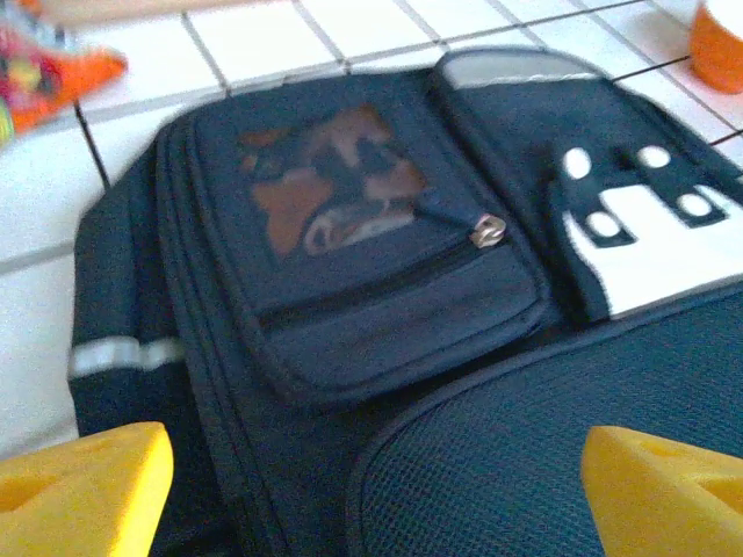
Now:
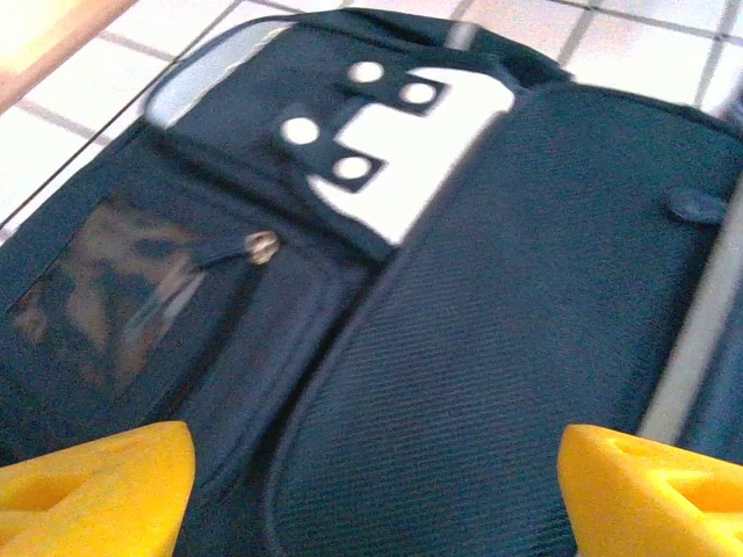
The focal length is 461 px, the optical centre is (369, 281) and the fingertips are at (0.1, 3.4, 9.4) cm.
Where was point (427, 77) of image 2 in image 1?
[712, 198]
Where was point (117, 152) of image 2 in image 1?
[393, 77]
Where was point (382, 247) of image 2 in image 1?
[601, 310]
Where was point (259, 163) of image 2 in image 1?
[519, 165]
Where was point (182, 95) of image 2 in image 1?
[479, 71]
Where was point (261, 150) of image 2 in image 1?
[527, 157]
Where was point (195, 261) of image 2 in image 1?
[413, 202]
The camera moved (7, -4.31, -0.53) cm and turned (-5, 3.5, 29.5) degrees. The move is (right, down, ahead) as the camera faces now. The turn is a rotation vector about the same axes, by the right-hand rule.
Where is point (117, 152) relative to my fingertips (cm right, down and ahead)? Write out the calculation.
Same point in image 1: (393, 77)
Lens distortion: small
Corrected for the turn = (393, 77) rotated by (5, -3.5, -29.5) degrees = (247, 50)
Parallax in x = 247 − 117 = 130 px
Pixels from centre = 247 − 369 = -122 px
Depth = (focal length × move right − pixels from centre × move ahead) / parallax = (461 × 7 − (-122) × (-0.53)) / 130 = (3227 − 64.66) / 130 = 3162.34 / 130 = 24.3 cm
Right of the camera ≈ -13.4 cm
Down from the camera ≈ -6.9 cm
From the fingertips = (right, down, depth) − fingertips = (-13.4, -6.9, 24.3) − (0.1, 3.4, 9.4) = (-13.5, -10.3, 14.9) cm
Is that point where the fingertips would close? no
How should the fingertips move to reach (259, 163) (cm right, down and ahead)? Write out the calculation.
Same point in image 1: (519, 165)
Lens distortion: small
Corrected for the turn = (519, 165) rotated by (5, -3.5, -29.5) degrees = (406, 71)
Parallax in x = 406 − 259 = 147 px
Pixels from centre = 406 − 369 = 37 px
Depth = (focal length × move right − pixels from centre × move ahead) / parallax = (461 × 7 − 37 × (-0.53)) / 147 = (3227 − (-19.61)) / 147 = 3246.61 / 147 = 22.1 cm
Right of the camera = (x − centre x) × depth / focal length = (259 − 369) × 22.1 / 461 = -5.3 cm
Down from the camera = (y − centre y) × depth / focal length = (163 − 281) × 22.1 / 461 = -5.7 cm
From the fingertips = (right, down, depth) − fingertips = (-5.3, -5.7, 22.1) − (0.1, 3.4, 9.4) = (-5.4, -9.1, 12.7) cm
Is that point where the fingertips would close? no
